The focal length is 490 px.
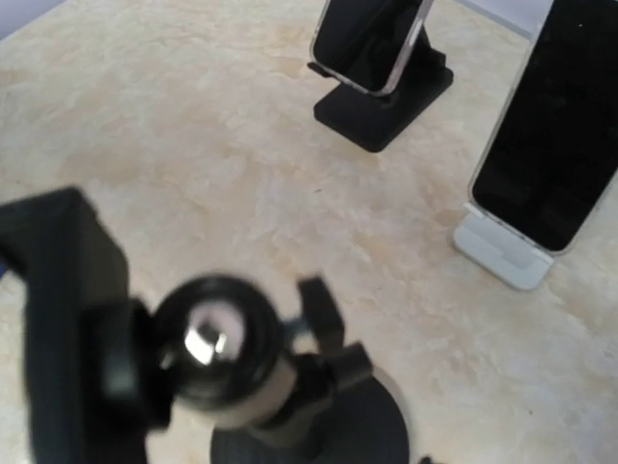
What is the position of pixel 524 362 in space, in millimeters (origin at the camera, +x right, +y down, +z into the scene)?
(136, 80, 283)

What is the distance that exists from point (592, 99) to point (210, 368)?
0.777 ft

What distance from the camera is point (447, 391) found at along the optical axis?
0.917 ft

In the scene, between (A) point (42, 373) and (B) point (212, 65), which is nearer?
(A) point (42, 373)

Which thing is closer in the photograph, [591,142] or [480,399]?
[591,142]

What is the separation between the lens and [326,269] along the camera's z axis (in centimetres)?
33.0

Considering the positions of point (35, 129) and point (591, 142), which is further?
point (35, 129)

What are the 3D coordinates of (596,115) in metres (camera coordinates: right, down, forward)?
(0.152, -0.061, 0.230)

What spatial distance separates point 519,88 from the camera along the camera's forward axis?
9.98 inches

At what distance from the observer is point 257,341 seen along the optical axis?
0.09 m

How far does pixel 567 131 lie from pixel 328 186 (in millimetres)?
174

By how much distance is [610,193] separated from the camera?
1.110ft

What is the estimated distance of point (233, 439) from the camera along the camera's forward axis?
0.27 meters

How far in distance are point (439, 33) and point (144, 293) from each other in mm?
357

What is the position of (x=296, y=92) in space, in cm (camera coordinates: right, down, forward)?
(-0.6, -12.2, 42.1)

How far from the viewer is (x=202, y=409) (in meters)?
0.09

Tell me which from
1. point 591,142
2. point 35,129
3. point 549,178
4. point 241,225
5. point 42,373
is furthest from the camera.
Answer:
point 35,129

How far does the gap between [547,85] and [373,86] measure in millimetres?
127

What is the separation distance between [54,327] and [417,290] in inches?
10.62

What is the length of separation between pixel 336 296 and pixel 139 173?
194 mm

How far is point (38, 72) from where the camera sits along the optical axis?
0.49 meters

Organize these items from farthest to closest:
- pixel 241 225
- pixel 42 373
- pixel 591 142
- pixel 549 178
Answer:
pixel 241 225
pixel 549 178
pixel 591 142
pixel 42 373

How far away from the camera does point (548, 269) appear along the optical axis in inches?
12.29
